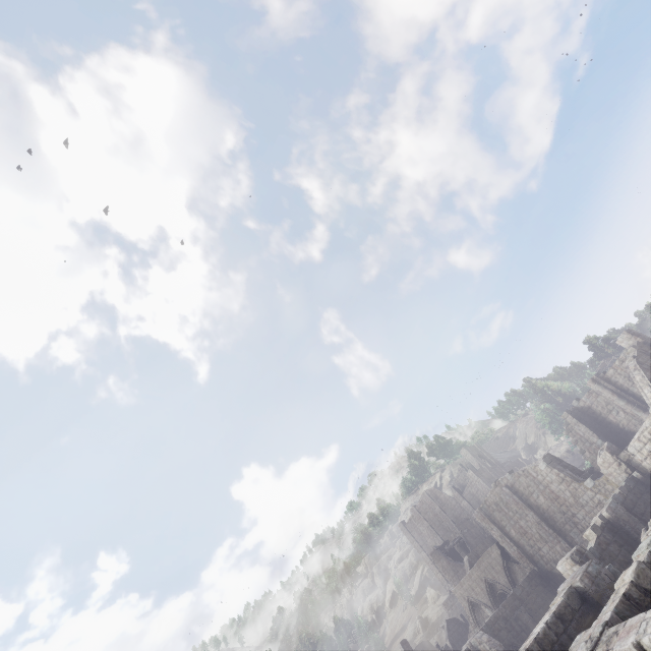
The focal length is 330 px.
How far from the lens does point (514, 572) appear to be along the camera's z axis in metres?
31.7

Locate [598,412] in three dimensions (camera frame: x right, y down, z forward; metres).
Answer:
(26.10, 8.31, 31.11)

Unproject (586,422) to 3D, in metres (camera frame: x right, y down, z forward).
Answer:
(25.45, 9.48, 31.75)

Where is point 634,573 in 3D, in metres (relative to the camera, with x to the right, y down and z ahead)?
(7.46, 5.99, 7.87)

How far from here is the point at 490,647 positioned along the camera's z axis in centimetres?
2269

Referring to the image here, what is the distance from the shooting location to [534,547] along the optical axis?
29.3 metres

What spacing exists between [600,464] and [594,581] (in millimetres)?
16213

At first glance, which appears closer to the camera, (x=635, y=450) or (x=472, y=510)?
(x=635, y=450)

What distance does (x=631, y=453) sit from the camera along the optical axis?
21.9 m

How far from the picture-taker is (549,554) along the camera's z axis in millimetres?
28250

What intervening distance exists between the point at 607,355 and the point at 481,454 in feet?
111

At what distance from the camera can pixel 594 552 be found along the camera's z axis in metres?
17.1

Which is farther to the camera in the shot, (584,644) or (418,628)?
(418,628)

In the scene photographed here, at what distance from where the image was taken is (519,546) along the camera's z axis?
100 feet

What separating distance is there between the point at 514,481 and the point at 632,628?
27.7 metres

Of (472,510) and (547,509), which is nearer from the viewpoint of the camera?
(547,509)

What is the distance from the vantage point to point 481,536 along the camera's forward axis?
50.1 meters

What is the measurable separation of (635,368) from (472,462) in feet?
140

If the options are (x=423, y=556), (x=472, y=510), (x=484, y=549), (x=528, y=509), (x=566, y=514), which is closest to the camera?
(x=566, y=514)

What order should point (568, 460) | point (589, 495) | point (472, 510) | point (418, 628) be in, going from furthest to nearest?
point (418, 628) > point (568, 460) > point (472, 510) > point (589, 495)

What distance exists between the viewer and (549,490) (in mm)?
27062

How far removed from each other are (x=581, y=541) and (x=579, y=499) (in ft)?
12.0

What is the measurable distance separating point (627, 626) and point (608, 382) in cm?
3120
